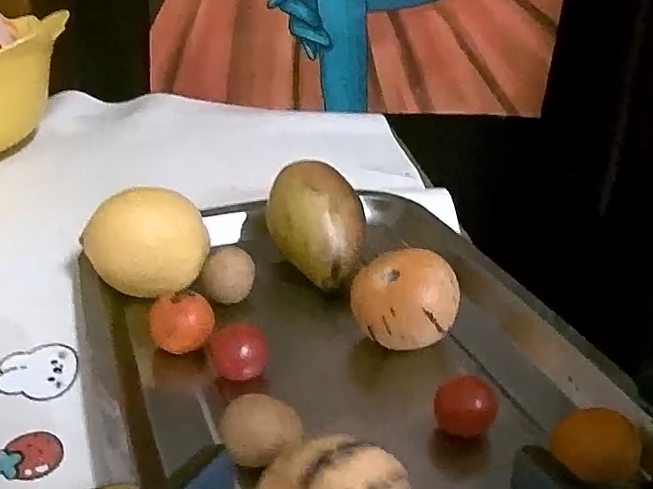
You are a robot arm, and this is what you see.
[request] Is the red cherry tomato at (466,405) less broad than 10 mm? True or false?
[reply] false
[request] Where the small beige longan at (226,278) is the reference, is the tiny tangerine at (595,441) right or left of it in the photo?
[reply] right
[request] Please say whether the small beige longan appears left or right of the red cherry tomato at (466,405) in the photo.
[reply] left
[request] Answer up or down. In the frame, which way is the small beige longan from the tiny tangerine?
[reply] up
[request] which way does the red cherry tomato at (466,405) move in the image to get to the small beige longan, up or down?
[reply] up
